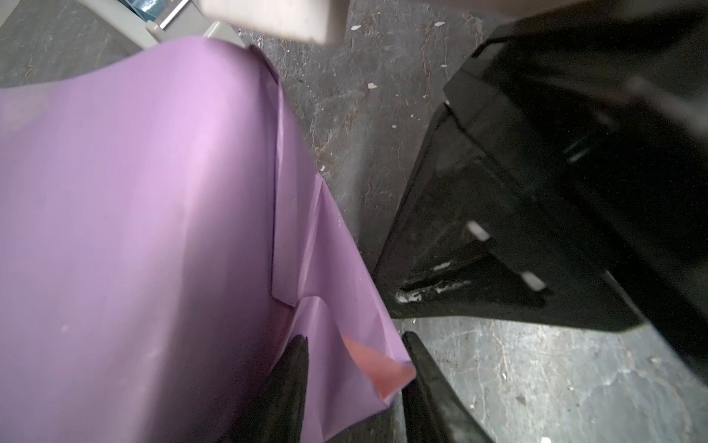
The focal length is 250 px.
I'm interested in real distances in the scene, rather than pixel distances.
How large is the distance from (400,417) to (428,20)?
0.211 metres

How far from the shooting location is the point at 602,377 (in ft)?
0.317

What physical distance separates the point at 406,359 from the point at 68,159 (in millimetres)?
115

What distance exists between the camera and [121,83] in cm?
7.1

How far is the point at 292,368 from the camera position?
0.250 ft

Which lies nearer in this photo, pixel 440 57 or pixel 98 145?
pixel 98 145

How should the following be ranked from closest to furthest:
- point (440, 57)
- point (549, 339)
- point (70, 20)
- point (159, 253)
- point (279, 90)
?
point (159, 253)
point (279, 90)
point (549, 339)
point (440, 57)
point (70, 20)

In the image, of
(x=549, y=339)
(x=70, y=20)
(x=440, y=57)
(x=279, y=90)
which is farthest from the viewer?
(x=70, y=20)

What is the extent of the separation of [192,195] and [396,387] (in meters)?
0.075

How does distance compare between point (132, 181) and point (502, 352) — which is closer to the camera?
point (132, 181)

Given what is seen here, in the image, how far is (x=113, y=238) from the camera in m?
0.061

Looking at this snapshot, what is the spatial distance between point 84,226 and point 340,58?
15.8 cm

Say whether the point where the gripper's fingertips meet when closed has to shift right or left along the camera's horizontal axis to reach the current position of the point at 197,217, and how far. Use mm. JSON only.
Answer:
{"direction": "left", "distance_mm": 38}

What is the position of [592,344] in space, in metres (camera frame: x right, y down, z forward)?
(0.096, 0.051, 0.100)

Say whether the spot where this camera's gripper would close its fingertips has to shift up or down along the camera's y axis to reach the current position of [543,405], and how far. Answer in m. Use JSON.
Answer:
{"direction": "down", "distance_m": 0.021}

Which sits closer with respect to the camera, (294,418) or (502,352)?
(294,418)

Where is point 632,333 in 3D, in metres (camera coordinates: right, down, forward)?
(0.111, 0.046, 0.099)

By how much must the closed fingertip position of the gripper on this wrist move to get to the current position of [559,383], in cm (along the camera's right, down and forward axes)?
(8.3, 1.4, 0.5)

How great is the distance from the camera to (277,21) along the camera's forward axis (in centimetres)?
5.5

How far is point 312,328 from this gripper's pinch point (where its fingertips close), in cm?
1.8

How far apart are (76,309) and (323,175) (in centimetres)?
10.8

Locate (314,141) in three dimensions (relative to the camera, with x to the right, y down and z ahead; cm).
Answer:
(-2.5, -4.0, 15.5)

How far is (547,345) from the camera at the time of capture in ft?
0.338

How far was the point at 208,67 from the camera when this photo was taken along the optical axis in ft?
0.224

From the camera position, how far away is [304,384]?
0.078 m

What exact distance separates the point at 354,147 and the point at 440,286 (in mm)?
88

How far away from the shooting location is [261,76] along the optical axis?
2.99 inches
